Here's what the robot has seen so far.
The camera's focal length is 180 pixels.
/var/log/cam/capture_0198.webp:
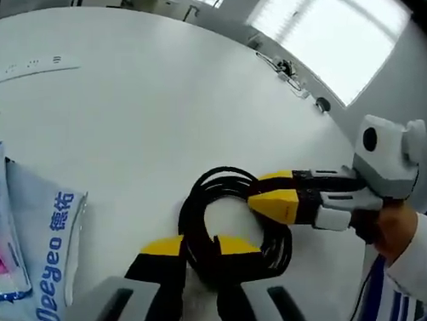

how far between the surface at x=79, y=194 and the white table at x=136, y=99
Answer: 14.0 cm
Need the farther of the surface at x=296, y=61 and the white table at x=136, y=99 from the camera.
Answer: the surface at x=296, y=61
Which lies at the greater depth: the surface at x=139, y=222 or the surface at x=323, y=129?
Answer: the surface at x=323, y=129
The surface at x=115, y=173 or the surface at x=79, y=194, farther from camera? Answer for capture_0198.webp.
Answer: the surface at x=115, y=173
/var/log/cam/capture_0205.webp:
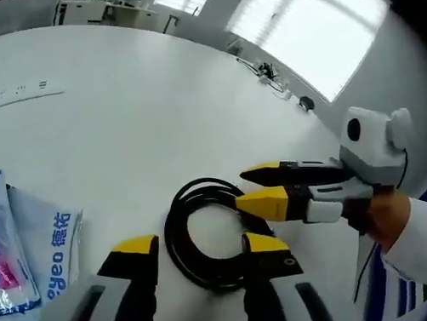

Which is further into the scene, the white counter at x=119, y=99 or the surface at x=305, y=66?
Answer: the surface at x=305, y=66
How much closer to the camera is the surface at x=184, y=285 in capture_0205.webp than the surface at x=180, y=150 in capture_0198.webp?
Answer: 6.3 cm
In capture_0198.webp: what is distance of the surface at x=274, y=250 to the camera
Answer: 15.0 cm
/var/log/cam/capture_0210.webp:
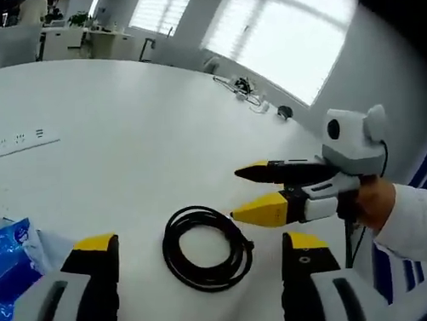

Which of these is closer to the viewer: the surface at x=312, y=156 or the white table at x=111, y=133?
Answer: the white table at x=111, y=133
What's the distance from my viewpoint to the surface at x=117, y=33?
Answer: 208.1 cm
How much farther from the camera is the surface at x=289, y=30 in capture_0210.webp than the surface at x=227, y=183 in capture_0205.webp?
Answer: 140.3 cm
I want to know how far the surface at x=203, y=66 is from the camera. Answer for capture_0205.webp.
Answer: 56.3 cm
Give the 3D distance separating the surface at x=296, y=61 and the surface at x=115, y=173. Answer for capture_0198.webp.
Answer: 222.6 cm
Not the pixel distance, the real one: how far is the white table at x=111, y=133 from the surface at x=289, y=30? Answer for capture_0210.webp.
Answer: 229.0 cm
